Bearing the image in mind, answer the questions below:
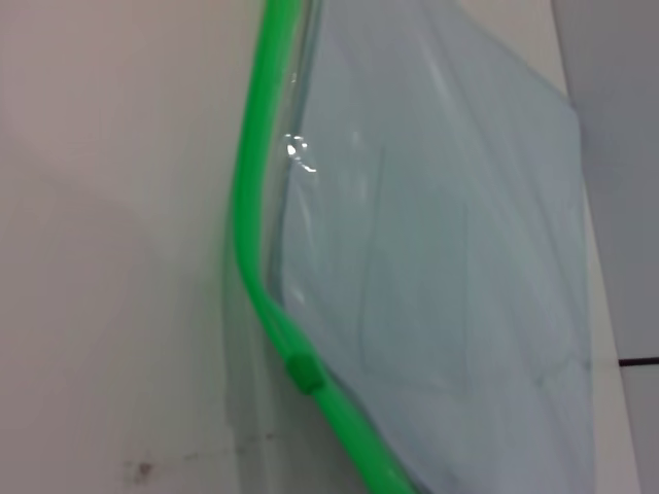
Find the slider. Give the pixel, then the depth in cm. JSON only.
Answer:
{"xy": [304, 373], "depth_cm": 21.0}

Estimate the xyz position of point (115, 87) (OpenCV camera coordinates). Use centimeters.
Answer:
(-6.5, -4.7, 18.6)

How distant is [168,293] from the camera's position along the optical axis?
18.4 cm

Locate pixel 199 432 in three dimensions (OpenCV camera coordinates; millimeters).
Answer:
(-40, 54, 183)

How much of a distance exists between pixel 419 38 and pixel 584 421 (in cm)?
21.3

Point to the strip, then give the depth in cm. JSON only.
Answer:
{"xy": [247, 196], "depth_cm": 20.9}

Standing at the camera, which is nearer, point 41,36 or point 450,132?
point 41,36

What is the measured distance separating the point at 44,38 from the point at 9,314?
77 millimetres

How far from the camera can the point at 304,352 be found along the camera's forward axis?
0.695 ft

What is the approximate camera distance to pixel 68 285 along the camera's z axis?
16.7cm

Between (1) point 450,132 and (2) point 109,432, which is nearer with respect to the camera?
(2) point 109,432

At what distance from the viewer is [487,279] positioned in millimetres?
297

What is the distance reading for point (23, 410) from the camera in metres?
0.154

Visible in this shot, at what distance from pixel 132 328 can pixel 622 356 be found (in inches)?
11.81

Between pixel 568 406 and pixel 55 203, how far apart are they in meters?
0.265

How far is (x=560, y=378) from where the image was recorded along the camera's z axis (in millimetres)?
324

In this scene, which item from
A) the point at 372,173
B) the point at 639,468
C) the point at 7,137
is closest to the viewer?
the point at 7,137

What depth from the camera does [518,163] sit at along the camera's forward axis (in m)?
0.332

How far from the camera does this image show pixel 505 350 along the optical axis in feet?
0.975
